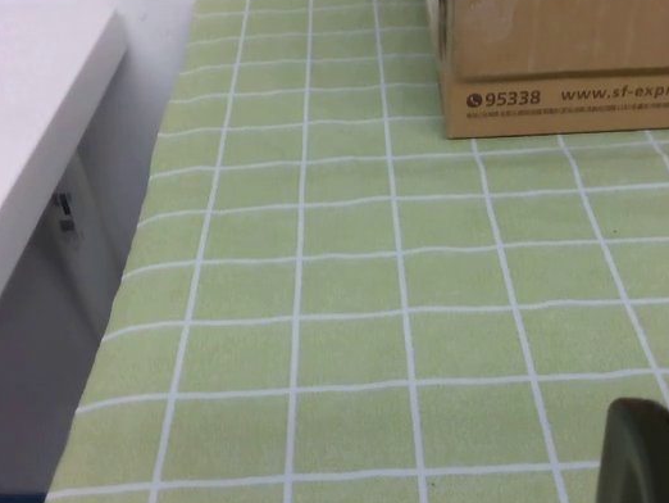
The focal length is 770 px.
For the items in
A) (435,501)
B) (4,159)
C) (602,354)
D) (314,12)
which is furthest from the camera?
(314,12)

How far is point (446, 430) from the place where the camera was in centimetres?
30.1

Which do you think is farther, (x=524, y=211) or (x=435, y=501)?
(x=524, y=211)

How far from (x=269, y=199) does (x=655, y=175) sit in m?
0.21

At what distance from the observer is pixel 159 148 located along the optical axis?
479 mm

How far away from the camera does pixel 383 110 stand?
49.4cm

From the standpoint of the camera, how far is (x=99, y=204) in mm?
790

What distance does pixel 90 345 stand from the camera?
32.38 inches

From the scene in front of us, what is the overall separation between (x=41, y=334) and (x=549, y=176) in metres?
0.58

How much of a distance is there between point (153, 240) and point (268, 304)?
0.08 metres

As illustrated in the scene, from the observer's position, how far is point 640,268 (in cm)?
36.5

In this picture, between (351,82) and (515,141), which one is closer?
(515,141)

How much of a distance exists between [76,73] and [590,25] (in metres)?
0.35

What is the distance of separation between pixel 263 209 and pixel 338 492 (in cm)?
18.0

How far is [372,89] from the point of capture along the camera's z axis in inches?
20.34

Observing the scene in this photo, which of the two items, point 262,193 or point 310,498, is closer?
point 310,498

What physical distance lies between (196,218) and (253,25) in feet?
0.80

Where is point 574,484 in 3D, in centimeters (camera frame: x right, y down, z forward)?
(8.7, 8.5, 28.0)

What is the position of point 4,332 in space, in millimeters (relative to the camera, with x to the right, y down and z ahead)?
(-333, 83, 799)

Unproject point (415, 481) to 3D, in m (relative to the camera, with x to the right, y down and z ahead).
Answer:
(0.030, 0.085, 0.285)

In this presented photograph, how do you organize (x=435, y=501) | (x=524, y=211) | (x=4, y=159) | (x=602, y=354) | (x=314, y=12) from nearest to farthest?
(x=435, y=501), (x=602, y=354), (x=524, y=211), (x=4, y=159), (x=314, y=12)

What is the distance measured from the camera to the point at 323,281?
0.37 m

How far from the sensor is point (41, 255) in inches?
29.04
